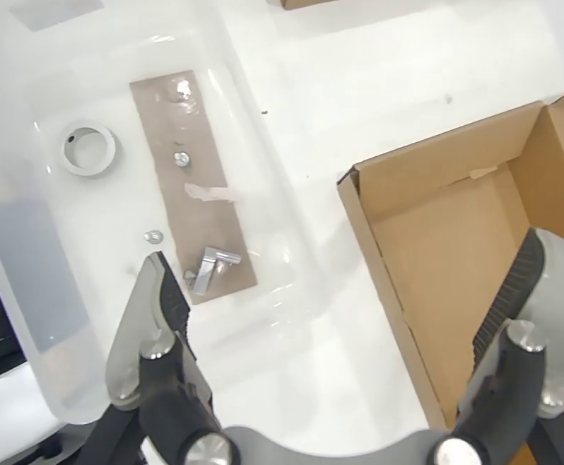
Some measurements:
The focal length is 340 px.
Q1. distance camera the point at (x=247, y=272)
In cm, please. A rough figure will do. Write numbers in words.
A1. Thirty-three centimetres.

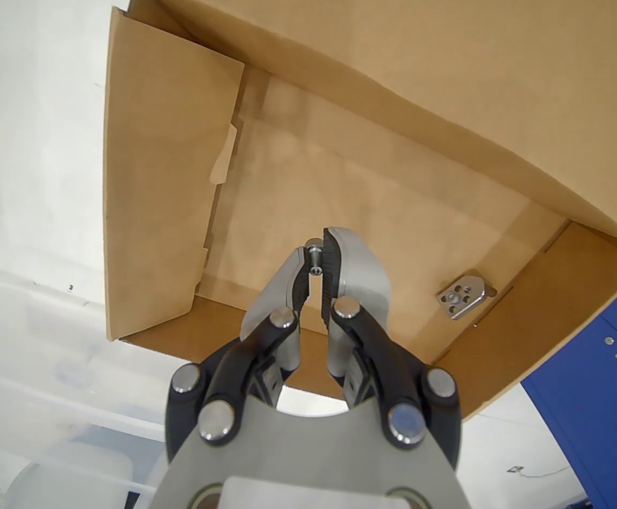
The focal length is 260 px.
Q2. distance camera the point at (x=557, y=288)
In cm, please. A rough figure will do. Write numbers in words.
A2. Twenty centimetres.

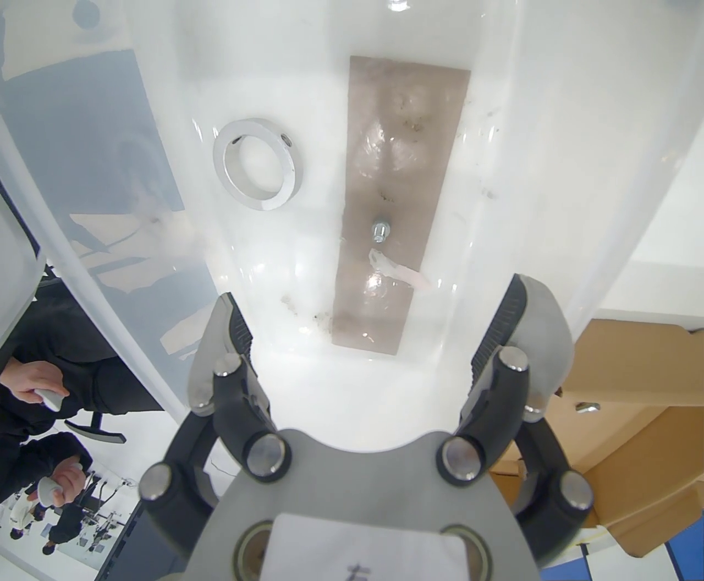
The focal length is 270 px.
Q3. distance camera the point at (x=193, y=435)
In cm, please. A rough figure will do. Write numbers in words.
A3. Seven centimetres.

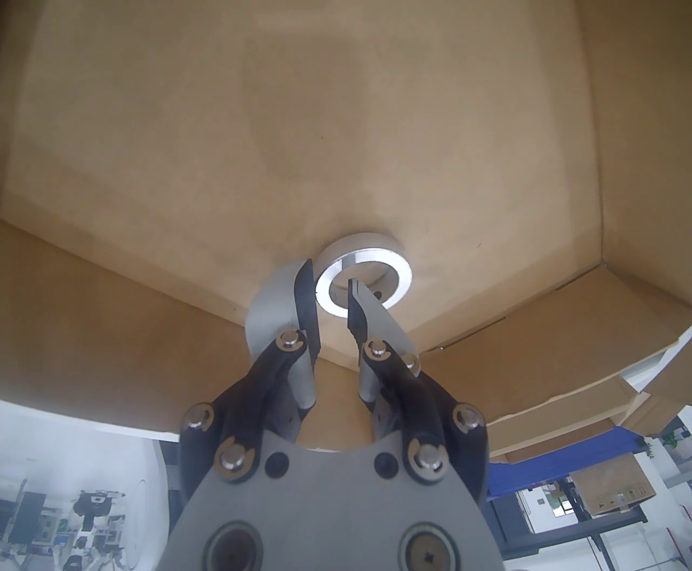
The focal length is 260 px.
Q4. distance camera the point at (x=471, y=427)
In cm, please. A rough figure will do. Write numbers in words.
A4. Seven centimetres.

